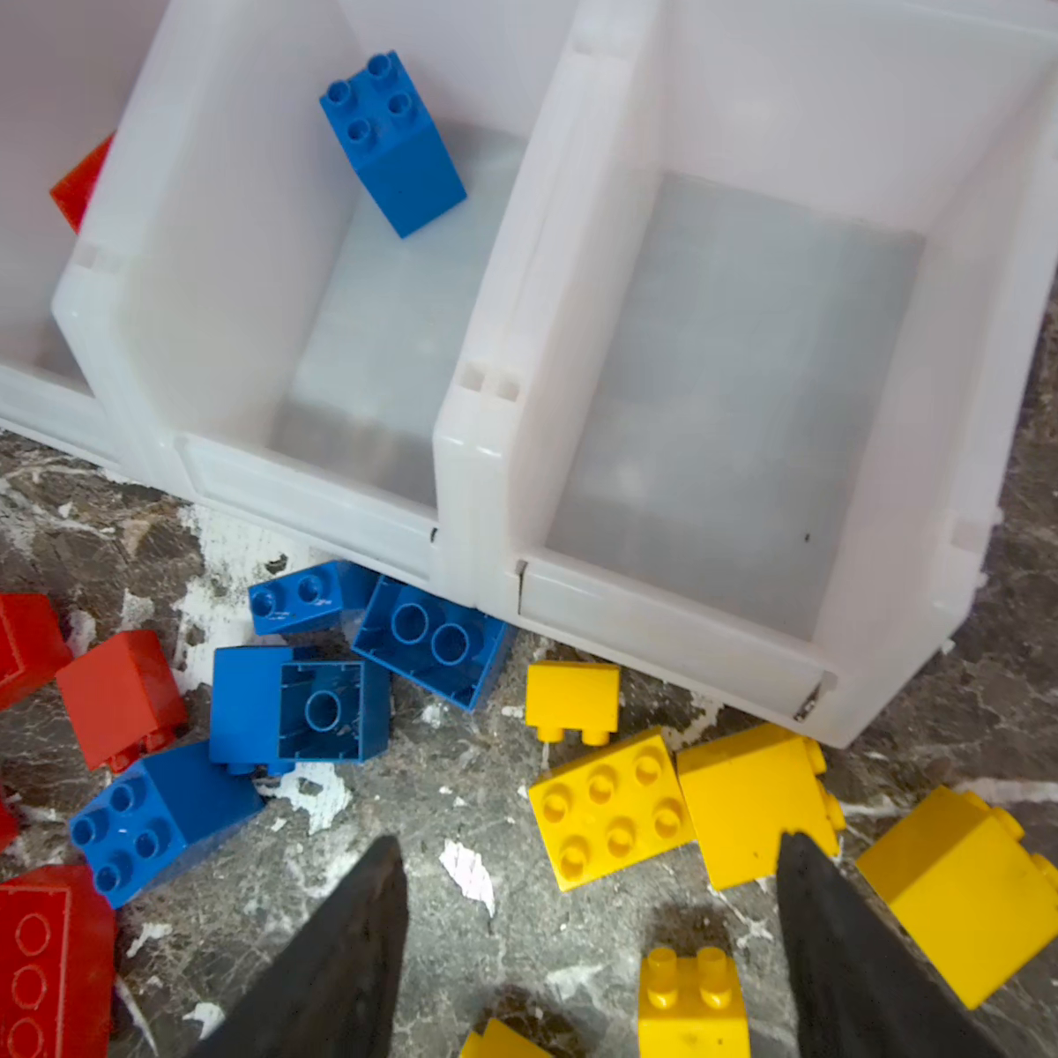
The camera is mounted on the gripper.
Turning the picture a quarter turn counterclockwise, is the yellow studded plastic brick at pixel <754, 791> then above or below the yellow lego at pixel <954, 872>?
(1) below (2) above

(1) below

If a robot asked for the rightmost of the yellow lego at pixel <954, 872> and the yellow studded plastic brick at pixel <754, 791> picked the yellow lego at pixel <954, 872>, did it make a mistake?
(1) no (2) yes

(1) no

